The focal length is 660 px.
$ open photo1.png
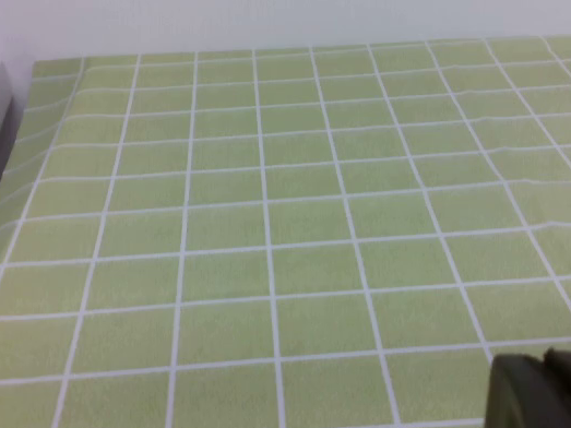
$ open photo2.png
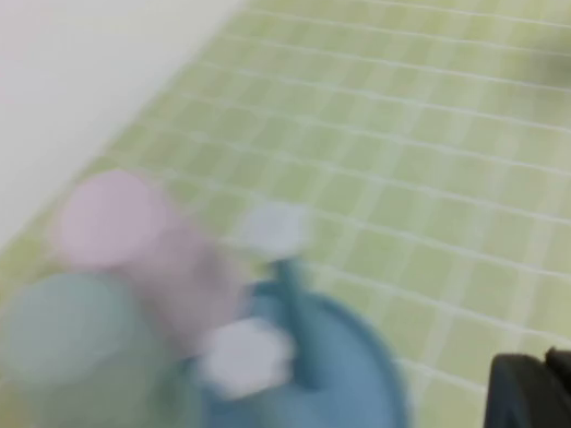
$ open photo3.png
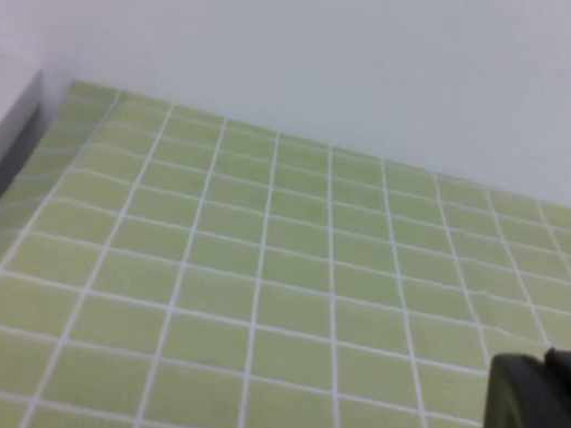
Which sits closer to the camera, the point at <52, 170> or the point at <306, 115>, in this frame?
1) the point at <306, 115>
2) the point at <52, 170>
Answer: 2)
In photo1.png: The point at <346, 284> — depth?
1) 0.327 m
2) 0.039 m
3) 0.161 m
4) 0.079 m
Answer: 1)
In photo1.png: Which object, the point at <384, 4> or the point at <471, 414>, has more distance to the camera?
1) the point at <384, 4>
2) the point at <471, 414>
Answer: 1)
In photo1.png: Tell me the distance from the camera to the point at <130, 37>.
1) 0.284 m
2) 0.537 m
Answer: 2)
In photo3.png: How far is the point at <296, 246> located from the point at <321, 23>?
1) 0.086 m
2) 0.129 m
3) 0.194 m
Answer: 3)
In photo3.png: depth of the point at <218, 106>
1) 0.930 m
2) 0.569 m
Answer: 2)
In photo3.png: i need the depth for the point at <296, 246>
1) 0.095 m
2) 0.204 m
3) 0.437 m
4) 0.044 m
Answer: 3)
